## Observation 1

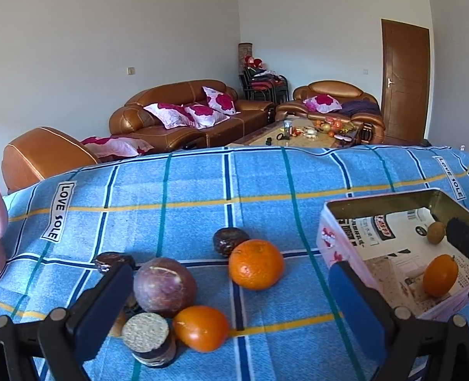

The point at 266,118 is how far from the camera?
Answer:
315.8 cm
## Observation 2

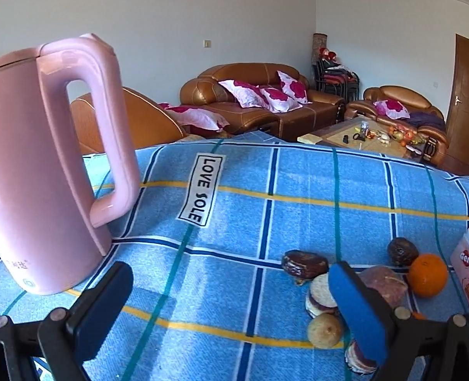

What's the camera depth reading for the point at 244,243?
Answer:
23.4 cm
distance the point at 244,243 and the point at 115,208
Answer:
12.9 cm
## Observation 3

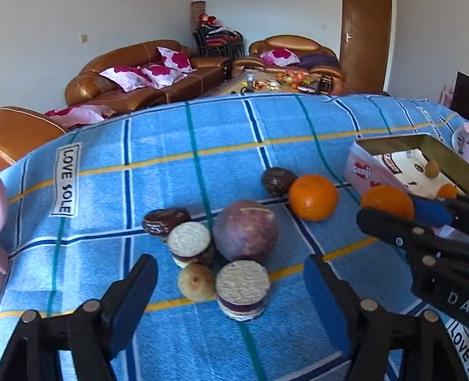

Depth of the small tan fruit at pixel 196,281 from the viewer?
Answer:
14.5 cm
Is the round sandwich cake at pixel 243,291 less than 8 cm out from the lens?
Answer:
nope
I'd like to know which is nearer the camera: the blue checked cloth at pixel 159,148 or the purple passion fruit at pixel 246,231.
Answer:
the purple passion fruit
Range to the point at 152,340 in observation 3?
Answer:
12.7 cm
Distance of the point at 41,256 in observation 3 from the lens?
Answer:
16.6 cm
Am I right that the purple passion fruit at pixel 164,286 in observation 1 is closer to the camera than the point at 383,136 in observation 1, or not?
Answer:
yep
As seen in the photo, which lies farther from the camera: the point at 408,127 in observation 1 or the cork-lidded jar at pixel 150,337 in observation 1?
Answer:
the point at 408,127 in observation 1
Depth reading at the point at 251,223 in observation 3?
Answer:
15.6 cm
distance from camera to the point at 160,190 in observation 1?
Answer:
28.4 cm
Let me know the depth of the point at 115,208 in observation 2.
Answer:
19.3 cm
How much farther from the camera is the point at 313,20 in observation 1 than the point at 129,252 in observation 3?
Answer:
296.4 cm
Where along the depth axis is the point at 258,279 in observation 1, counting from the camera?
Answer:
17.9 cm
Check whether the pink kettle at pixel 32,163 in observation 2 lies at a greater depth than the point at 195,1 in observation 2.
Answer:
nope
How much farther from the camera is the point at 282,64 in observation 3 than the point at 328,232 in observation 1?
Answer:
267.7 cm
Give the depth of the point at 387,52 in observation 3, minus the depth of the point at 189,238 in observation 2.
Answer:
273.1 cm
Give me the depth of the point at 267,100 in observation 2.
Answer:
225.1 cm
